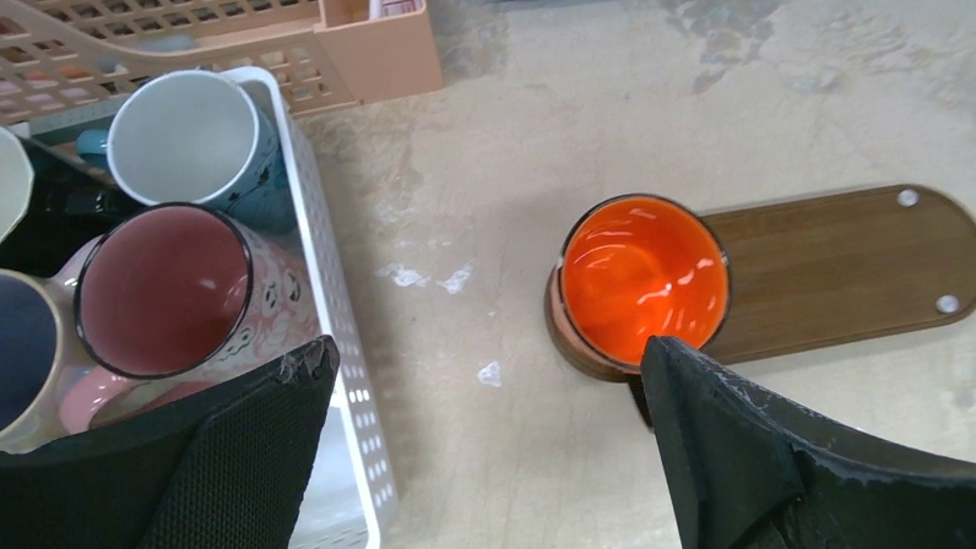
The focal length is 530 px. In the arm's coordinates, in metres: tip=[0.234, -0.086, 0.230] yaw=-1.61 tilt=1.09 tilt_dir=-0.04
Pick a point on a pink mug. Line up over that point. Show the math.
Pink mug: at (193, 294)
Spot straight below the gripper: (513, 379)
Error right in the image ≈ -0.195 m
Error up in the image ≈ 0.046 m
Image right, in the arm's axes = (cos(yaw), sin(yaw)) = (cos(-1.61), sin(-1.61)) = (-0.039, -0.999)
Image up, in the arm's axes = (-sin(yaw), cos(yaw)) = (0.999, -0.039)
Move = error right · image right + error up · image up = -0.195 · (-0.039, -0.999) + 0.046 · (0.999, -0.039) = (0.054, 0.193) m
New position = tip + move = (0.234, -0.086) + (0.054, 0.193) = (0.288, 0.107) m
Length of the move = √(0.054² + 0.193²) = 0.200 m
Lined up already (within 0.02 m)? 0.200 ≥ 0.02, so no
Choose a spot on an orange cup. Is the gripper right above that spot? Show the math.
Orange cup: at (640, 282)
Spot straight below the gripper: (513, 379)
Error right in the image ≈ 0.083 m
Error up in the image ≈ 0.060 m
Image right, in the arm's axes = (cos(yaw), sin(yaw)) = (cos(-1.61), sin(-1.61)) = (-0.039, -0.999)
Image up, in the arm's axes = (-sin(yaw), cos(yaw)) = (0.999, -0.039)
Move = error right · image right + error up · image up = 0.083 · (-0.039, -0.999) + 0.060 · (0.999, -0.039) = (0.057, -0.085) m
New position = tip + move = (0.234, -0.086) + (0.057, -0.085) = (0.291, -0.171) m
Length of the move = √(0.057² + (-0.085)²) = 0.102 m
Lined up (within 0.02 m)? 0.102 ≥ 0.02, so no
